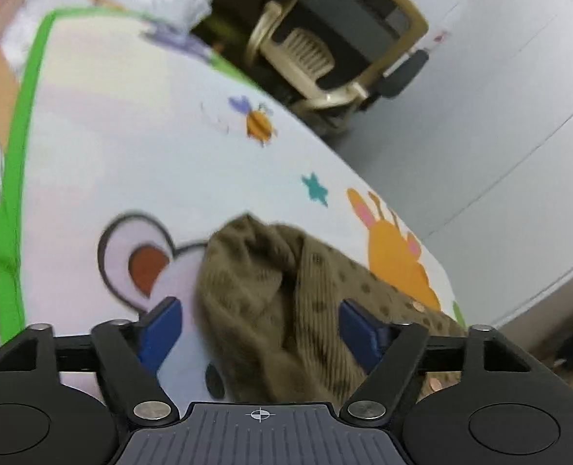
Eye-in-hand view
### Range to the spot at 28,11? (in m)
Close to 0.254 meters.

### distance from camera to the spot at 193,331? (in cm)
Approximately 19.8 centimeters.

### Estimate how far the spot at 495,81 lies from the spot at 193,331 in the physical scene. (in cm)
136.3 centimeters

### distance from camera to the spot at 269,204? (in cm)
34.3 centimeters.

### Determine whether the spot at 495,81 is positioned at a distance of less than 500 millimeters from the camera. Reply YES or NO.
NO.

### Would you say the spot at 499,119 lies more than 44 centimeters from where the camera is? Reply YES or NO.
YES.

